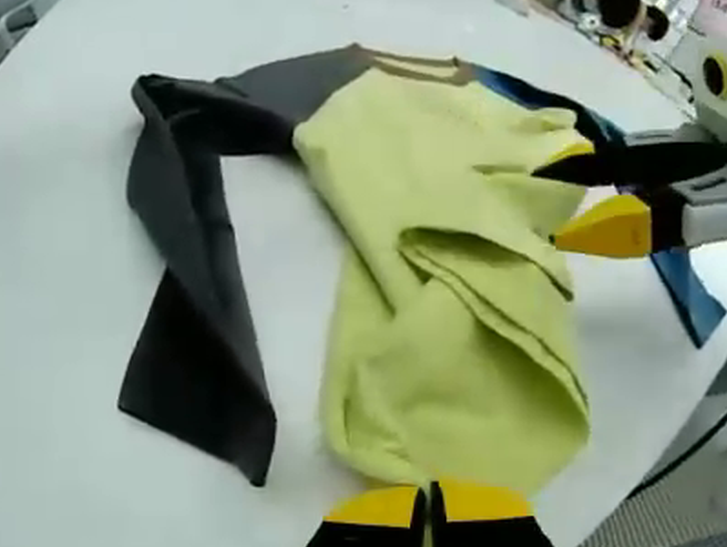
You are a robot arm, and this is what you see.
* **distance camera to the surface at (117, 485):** 0.107 m
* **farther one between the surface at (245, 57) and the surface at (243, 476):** the surface at (245, 57)
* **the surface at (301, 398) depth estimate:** 0.144 m
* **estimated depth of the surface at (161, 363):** 0.132 m
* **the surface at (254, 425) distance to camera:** 0.110 m
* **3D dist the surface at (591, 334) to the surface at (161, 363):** 0.221 m
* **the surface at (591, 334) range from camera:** 0.195 m
